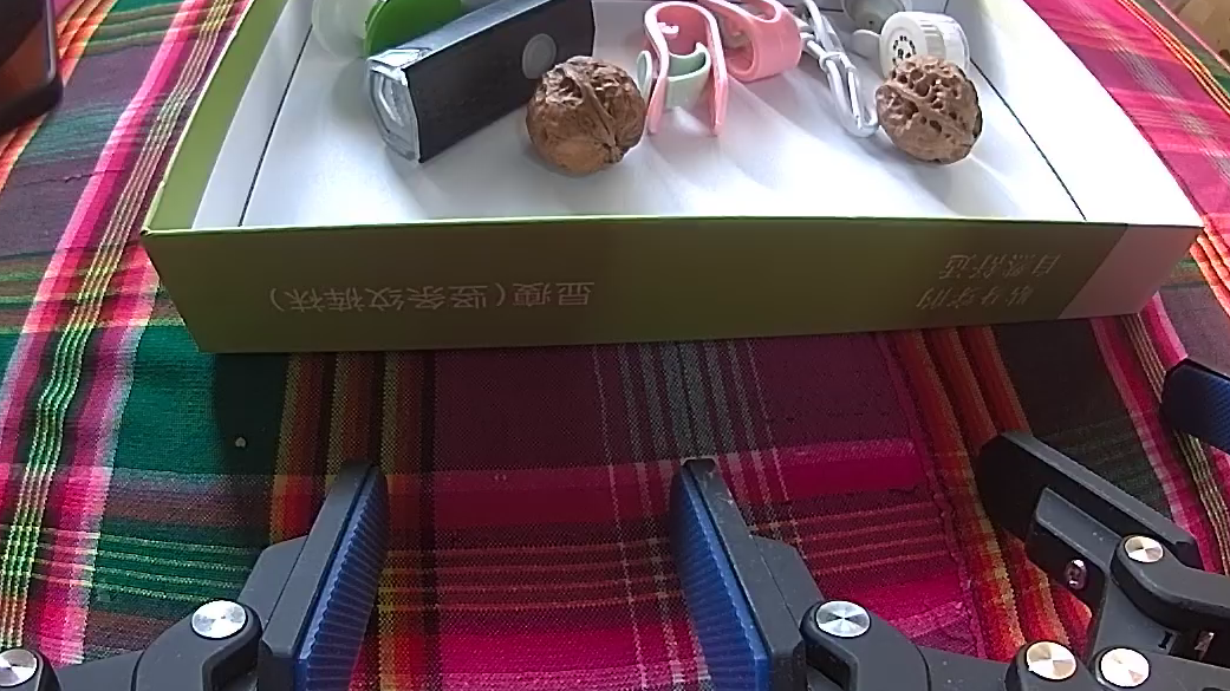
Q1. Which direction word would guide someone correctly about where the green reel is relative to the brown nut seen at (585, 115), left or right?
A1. Left

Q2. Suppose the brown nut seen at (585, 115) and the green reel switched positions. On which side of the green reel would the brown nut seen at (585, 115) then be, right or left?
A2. Left

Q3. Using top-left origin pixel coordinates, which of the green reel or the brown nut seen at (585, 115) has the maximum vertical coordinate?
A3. The brown nut

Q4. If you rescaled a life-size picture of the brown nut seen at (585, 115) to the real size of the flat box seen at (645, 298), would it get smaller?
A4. No

